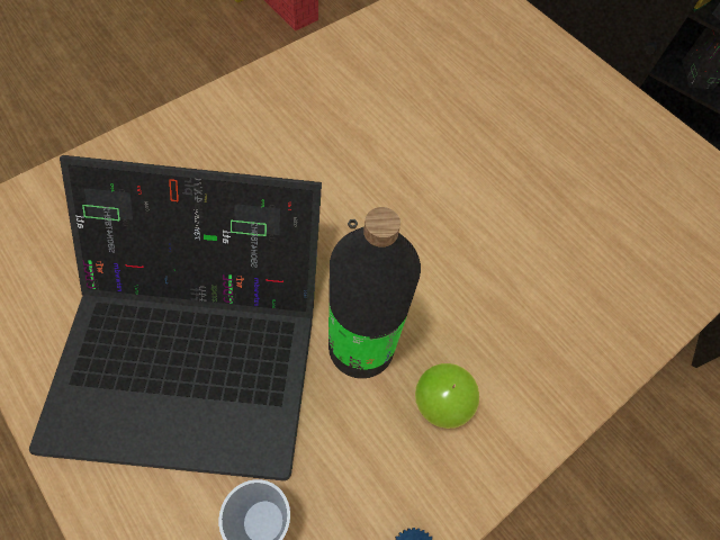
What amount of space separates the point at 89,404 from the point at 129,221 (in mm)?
228

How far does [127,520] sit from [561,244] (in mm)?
680

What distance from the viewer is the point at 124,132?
882mm

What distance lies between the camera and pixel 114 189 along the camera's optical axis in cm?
66.7

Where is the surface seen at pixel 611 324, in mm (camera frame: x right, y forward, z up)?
(350, 776, -76)

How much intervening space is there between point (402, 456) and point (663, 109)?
29.62 inches

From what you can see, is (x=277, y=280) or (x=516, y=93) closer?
(x=277, y=280)

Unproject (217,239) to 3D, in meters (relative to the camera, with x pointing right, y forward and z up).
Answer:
(-0.177, 0.692, 0.038)

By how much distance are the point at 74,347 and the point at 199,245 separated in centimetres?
20.6

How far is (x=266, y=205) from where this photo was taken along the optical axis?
669 mm

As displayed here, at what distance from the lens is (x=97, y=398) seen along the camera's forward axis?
680 mm

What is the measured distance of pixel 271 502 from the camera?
2.107 feet

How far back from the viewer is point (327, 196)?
0.848 m

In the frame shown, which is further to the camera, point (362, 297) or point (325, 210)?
point (325, 210)

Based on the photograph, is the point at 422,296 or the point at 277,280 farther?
the point at 422,296

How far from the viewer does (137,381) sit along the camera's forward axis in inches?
27.19

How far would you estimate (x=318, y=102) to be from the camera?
93.2 centimetres
